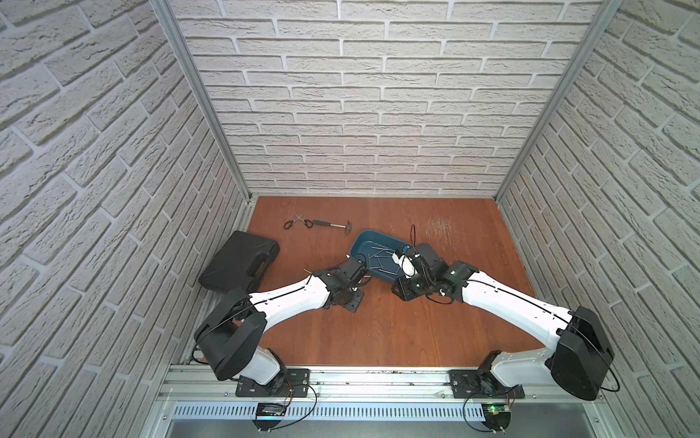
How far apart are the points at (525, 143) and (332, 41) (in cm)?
80.5
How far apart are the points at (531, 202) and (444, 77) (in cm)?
58.9
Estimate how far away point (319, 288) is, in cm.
58.9
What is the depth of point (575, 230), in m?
0.823
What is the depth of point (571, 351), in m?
0.402
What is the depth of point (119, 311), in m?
0.607
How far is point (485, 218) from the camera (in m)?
1.161
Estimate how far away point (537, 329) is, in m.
0.459
